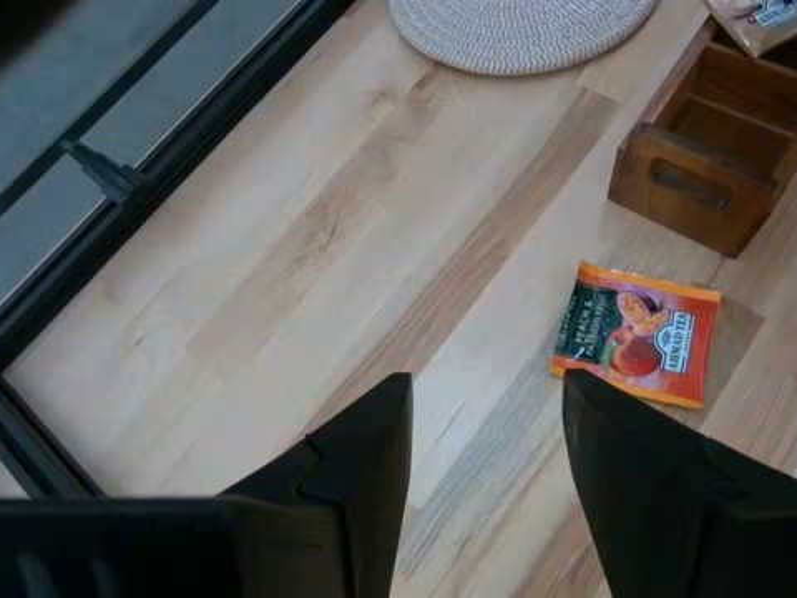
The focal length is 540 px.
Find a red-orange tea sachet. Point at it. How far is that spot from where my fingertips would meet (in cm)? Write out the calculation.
Where the fingertips would meet: pixel (491, 398), depth ≈ 11.0 cm
Red-orange tea sachet: pixel (638, 334), depth ≈ 27.8 cm
Ahead = object depth - fingertip depth = 27.8 - 11.0 = 16.8 cm
Right of the fingertips ≈ 9.2 cm
Down from the fingertips ≈ -0.3 cm
Distance = √(ahead² + right² + down²) = √(16.8² + 9.2² + (-0.3)²) = 19.2 cm
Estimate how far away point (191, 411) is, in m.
0.308
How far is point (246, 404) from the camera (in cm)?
30.4
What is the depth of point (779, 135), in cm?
29.7
